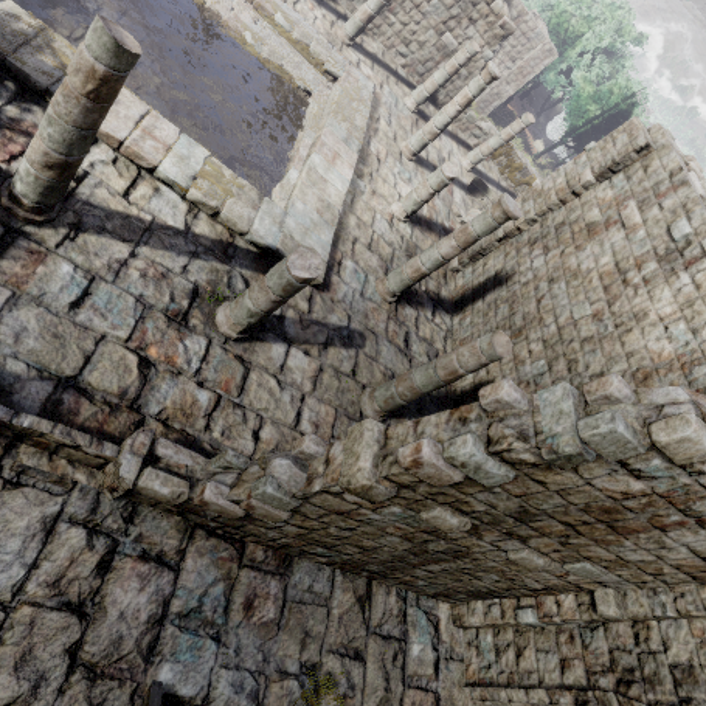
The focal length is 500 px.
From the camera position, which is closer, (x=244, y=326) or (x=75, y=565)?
(x=75, y=565)

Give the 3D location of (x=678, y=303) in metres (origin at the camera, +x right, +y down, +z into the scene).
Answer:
(6.46, -1.01, 9.33)

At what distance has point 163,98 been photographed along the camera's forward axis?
1045cm

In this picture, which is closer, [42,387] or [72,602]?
[72,602]

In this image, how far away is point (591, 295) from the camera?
11.0 meters

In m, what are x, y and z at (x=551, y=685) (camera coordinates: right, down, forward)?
(3.15, 5.15, 8.08)

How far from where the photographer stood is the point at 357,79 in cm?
1597

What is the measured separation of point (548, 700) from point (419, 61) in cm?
2129

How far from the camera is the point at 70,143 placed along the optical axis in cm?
617

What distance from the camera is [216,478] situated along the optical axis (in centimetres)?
682

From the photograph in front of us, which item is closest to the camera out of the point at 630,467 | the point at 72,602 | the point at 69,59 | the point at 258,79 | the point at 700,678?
the point at 630,467

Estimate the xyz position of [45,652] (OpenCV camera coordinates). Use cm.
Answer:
(-322, 313, 582)

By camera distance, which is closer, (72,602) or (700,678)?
(72,602)

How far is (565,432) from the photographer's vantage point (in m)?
4.58

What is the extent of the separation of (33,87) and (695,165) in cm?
1474

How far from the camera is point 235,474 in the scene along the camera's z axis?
6.84 meters

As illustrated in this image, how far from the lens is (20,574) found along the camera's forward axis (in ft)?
19.4

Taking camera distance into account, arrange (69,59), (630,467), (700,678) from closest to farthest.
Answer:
(630,467)
(700,678)
(69,59)

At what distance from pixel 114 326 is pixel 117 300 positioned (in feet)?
1.48

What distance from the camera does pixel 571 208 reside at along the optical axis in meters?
12.8

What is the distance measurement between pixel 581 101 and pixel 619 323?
1249 inches

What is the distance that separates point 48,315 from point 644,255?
443 inches

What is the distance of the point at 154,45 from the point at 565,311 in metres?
11.2
